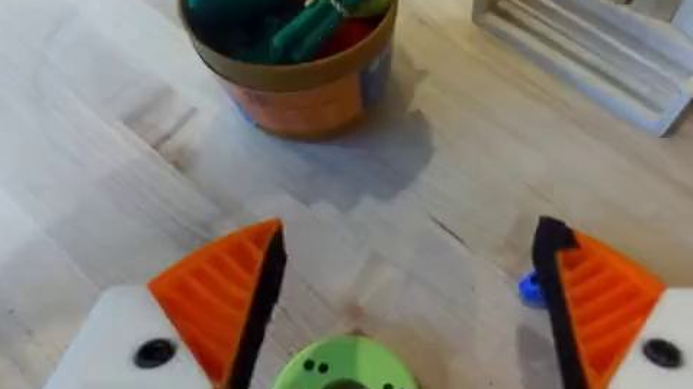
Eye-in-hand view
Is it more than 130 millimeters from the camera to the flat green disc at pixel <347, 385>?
Yes
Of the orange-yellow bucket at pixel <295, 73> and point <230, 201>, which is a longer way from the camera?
point <230, 201>
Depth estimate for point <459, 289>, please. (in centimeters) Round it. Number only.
34
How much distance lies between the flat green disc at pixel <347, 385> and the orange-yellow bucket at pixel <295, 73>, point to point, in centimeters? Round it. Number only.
19
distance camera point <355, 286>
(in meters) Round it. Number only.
0.35
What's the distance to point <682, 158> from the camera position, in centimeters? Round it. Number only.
37
